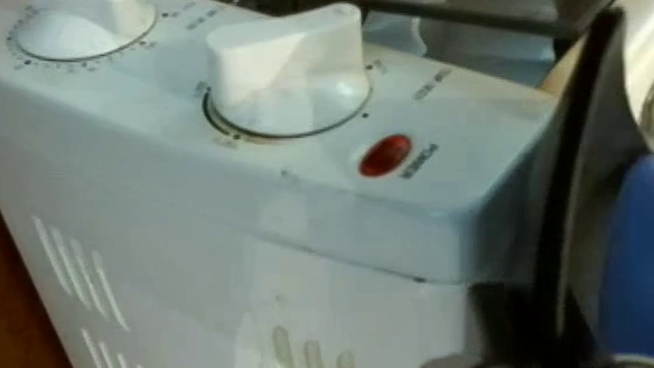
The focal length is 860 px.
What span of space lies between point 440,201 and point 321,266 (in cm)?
3.6

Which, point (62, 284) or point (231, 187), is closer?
point (231, 187)

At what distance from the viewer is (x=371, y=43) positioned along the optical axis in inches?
9.16

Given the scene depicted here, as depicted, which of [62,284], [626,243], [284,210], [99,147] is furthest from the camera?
[62,284]

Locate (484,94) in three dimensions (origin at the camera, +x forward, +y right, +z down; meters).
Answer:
(0.207, 0.038, -0.021)

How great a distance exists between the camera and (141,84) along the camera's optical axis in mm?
225

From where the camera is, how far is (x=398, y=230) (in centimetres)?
18.2

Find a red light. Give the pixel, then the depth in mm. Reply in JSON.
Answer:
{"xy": [387, 154], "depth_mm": 192}

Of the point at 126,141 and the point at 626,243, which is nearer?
the point at 626,243

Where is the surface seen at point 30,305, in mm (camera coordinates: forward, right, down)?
(346, -118, 49)

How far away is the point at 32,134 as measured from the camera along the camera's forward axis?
24.1 centimetres

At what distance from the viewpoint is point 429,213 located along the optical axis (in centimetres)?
17.8

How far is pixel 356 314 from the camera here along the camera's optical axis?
0.665ft

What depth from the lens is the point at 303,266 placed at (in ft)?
0.663

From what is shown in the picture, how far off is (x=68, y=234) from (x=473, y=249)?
141 millimetres

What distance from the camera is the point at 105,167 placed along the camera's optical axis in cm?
22.6

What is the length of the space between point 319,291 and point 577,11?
0.094 meters
